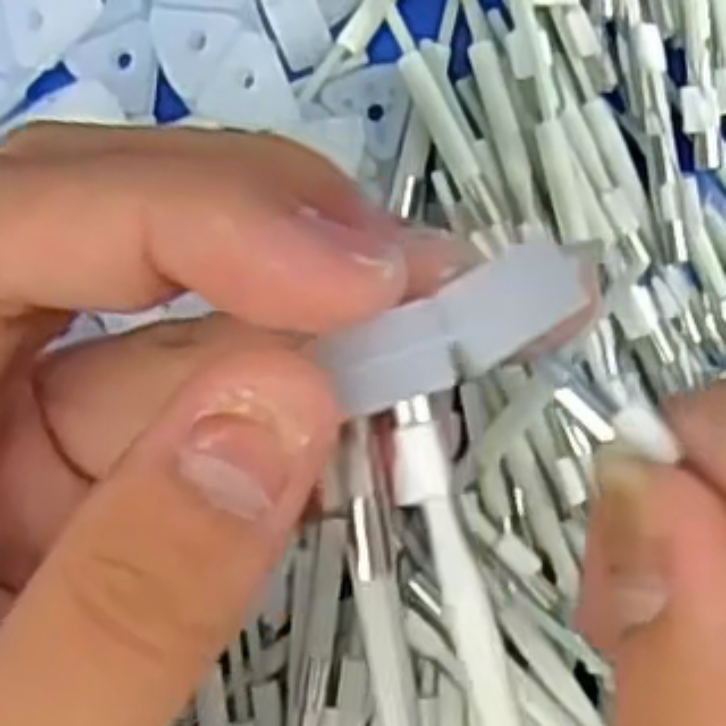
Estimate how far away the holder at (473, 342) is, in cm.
14.3
